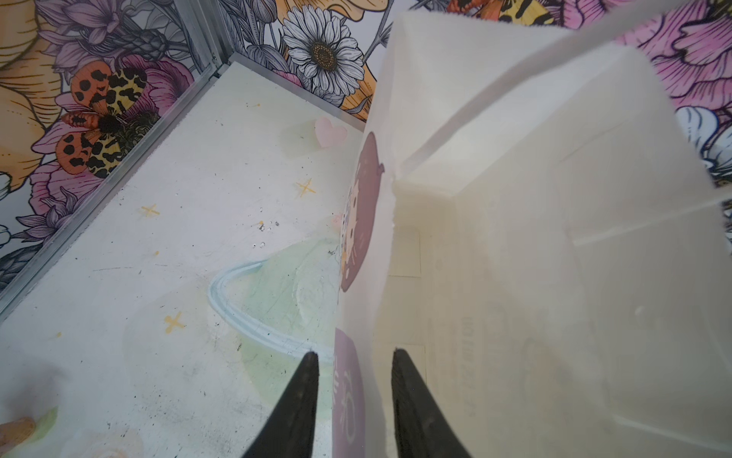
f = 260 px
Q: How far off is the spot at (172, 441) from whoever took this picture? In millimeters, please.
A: Roughly 266 mm.
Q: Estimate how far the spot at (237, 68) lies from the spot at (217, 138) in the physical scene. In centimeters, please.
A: 12.1 cm or so.
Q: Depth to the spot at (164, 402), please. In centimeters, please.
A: Close to 27.4 cm.
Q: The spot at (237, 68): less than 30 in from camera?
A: yes
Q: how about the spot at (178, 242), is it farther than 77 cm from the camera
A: no
